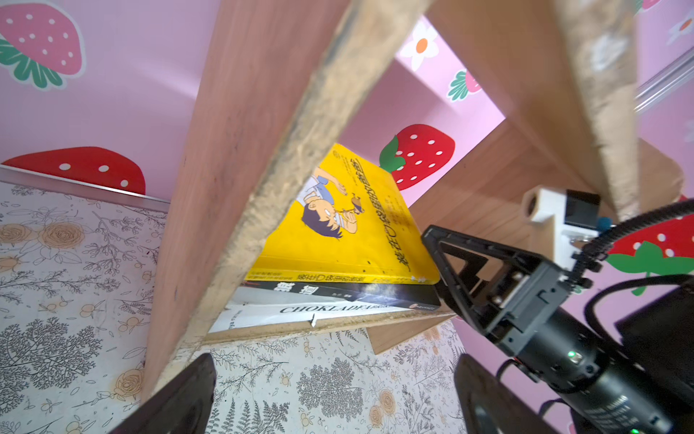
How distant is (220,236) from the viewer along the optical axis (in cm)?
9.2

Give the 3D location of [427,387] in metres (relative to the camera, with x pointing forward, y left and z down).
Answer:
(0.542, -0.204, 0.332)

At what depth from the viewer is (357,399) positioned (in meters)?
0.43

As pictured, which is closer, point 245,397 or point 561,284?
point 561,284

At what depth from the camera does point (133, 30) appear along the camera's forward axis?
274 mm

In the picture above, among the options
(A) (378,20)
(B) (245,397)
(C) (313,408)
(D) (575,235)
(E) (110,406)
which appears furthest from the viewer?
(C) (313,408)

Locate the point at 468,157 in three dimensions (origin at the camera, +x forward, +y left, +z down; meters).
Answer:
(0.439, -0.239, -0.119)

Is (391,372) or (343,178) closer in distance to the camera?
(343,178)

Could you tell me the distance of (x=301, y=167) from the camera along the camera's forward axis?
0.216 ft

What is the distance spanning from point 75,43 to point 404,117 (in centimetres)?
45.7

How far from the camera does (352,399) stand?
42.3 centimetres

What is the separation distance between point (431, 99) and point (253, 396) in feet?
1.76

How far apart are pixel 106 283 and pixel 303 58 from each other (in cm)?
40.6

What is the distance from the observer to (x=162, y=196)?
44.1 cm

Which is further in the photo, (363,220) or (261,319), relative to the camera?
(363,220)

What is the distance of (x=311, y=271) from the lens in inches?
5.93

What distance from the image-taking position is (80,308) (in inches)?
11.38

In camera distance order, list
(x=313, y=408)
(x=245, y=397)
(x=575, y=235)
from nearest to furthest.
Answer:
(x=575, y=235) < (x=245, y=397) < (x=313, y=408)

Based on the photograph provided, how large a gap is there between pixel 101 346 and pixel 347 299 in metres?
0.31

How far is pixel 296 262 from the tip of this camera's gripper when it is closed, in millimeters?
66

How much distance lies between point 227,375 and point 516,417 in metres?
0.37

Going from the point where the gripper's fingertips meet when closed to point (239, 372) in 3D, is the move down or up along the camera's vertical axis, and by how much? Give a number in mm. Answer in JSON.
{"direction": "down", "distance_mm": 142}

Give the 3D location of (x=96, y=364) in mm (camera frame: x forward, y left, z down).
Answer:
(271, 269, 142)

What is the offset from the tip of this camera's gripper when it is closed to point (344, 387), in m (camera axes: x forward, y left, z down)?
(0.334, -0.015, 0.211)

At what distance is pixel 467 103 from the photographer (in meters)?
0.47

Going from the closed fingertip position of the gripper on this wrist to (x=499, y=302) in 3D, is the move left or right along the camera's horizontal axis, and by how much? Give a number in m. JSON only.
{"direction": "right", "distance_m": 0.116}

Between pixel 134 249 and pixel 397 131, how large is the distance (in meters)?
0.48
